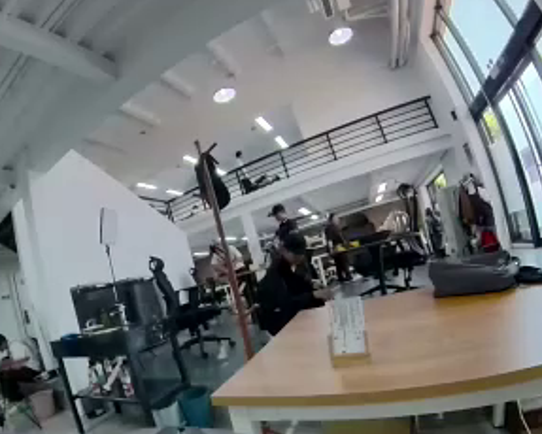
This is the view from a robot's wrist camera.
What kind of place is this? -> It is a bright, open indoor workspace with high white ceilings, an upper level with a railing, and tall windows.
Could you check which is nearer to the camera, the card stand at pixel (x=348, y=325) or point (x=439, y=306)? -> card stand at pixel (x=348, y=325)
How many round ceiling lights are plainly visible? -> Two round lights
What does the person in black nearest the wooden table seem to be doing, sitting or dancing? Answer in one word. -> Sitting
